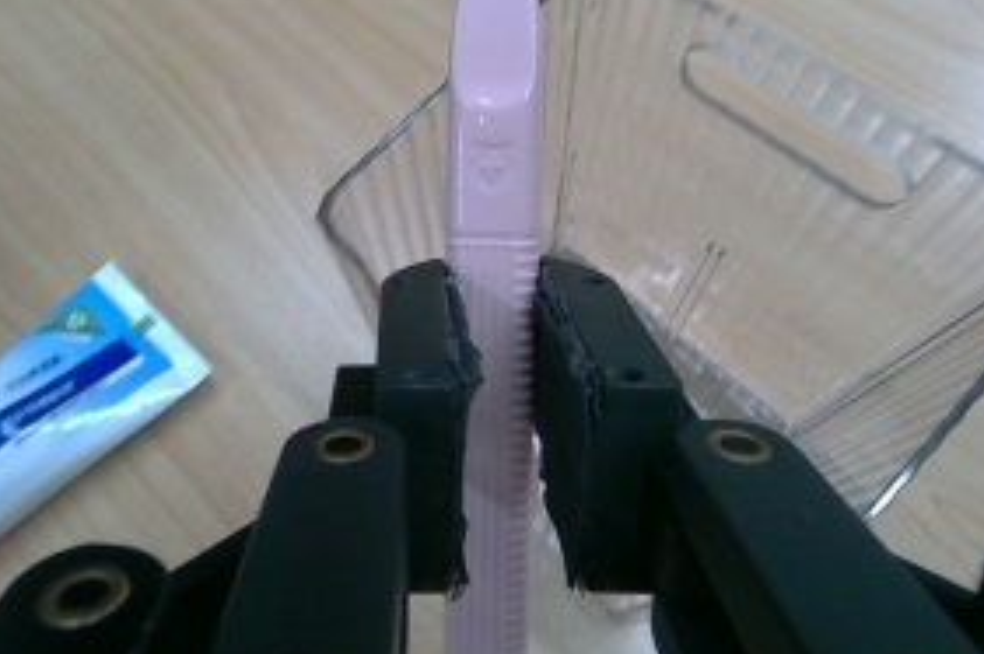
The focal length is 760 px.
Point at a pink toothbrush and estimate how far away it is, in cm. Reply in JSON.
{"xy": [492, 176], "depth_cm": 9.2}
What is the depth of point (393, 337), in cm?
8.3
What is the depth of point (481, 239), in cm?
9.4
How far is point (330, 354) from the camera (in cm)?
25.3
